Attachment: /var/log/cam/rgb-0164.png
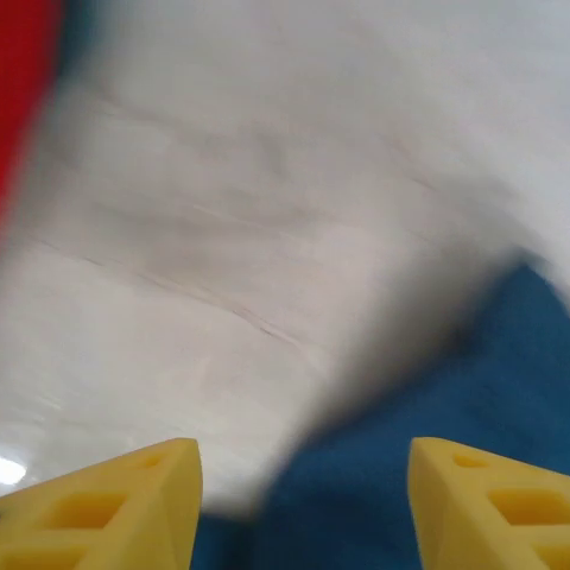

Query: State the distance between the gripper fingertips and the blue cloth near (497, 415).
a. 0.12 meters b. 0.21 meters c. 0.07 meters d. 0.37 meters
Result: c
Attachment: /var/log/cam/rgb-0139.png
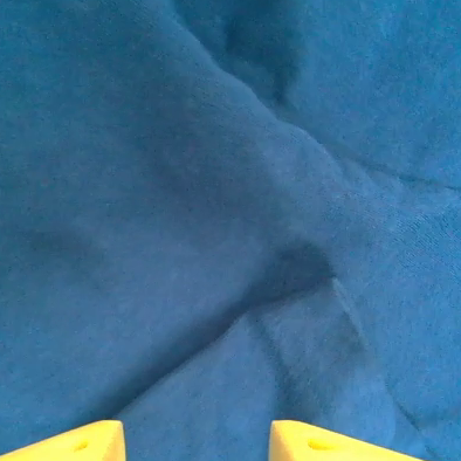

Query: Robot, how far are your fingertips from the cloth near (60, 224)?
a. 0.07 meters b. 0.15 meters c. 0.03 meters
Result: a
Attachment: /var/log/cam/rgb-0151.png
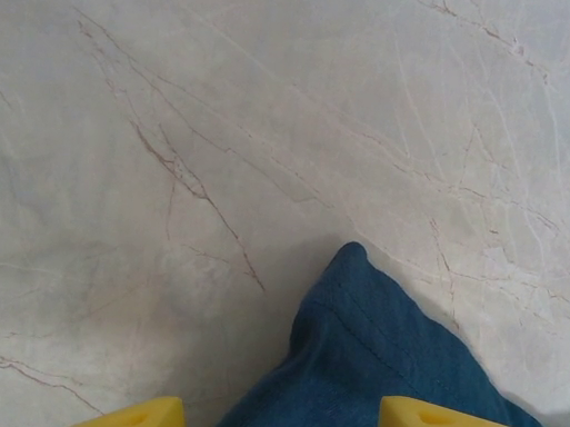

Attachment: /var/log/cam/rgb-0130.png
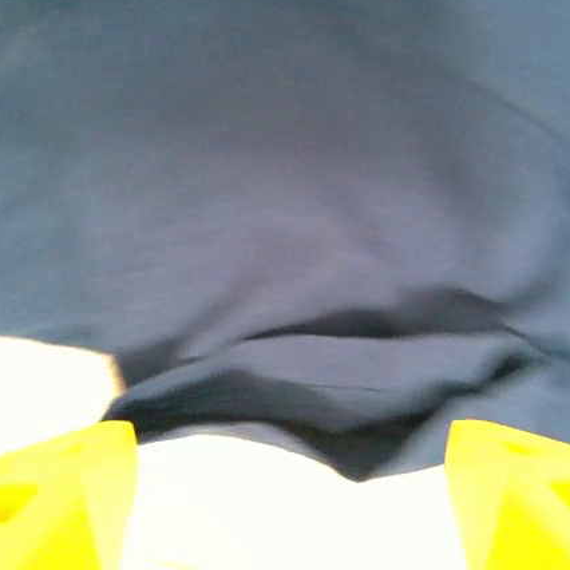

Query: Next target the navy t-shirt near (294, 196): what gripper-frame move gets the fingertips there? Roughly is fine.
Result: right by 0.00 meters, up by 0.01 meters and forward by 0.10 meters
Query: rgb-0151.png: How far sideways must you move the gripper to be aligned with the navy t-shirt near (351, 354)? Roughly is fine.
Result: right by 0.02 meters
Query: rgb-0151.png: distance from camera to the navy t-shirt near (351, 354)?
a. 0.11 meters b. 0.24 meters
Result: a
